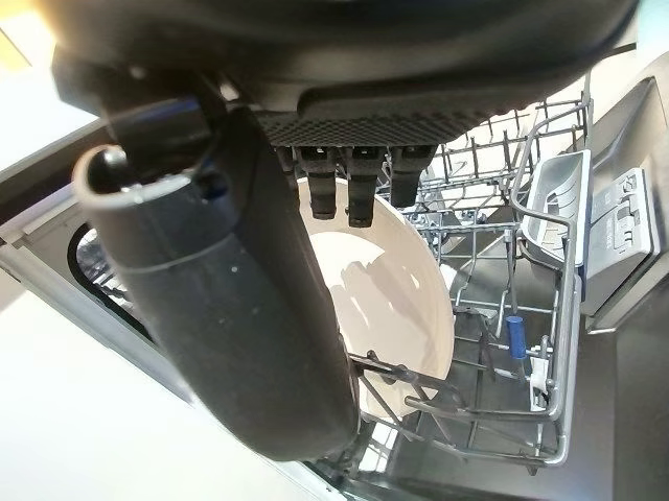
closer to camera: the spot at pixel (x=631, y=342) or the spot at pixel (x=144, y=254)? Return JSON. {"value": "spot at pixel (x=144, y=254)"}
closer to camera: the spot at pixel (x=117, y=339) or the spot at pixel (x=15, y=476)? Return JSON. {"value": "spot at pixel (x=15, y=476)"}
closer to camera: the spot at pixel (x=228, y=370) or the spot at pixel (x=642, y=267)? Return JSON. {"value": "spot at pixel (x=228, y=370)"}
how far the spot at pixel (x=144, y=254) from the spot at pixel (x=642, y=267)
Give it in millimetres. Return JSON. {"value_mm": 302}
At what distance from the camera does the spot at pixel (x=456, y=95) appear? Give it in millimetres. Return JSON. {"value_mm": 57}
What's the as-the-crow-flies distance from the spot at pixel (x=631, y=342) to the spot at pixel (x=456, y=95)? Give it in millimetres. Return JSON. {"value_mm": 273}
